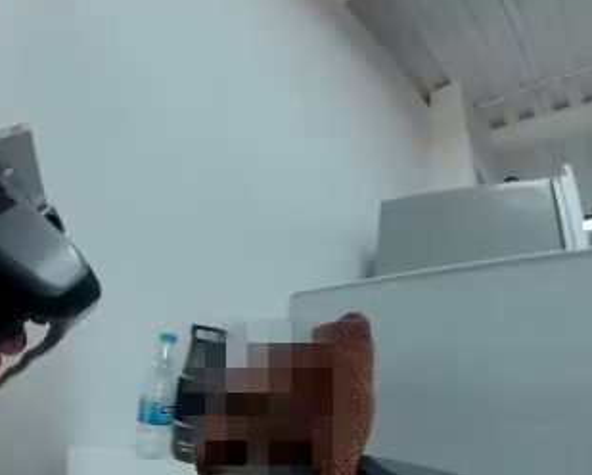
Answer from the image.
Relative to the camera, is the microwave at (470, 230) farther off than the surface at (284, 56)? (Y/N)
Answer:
N
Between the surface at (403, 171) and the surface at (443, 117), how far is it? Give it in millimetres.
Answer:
About 736 mm apart.
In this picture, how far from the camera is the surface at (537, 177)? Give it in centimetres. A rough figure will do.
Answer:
About 224 cm.
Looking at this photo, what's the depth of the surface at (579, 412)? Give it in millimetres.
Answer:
Roughly 66 mm from the viewpoint.
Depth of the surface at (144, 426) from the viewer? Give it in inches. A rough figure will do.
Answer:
That's 16 in.
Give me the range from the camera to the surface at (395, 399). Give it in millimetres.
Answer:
The camera is 132 mm from the surface at (395, 399).
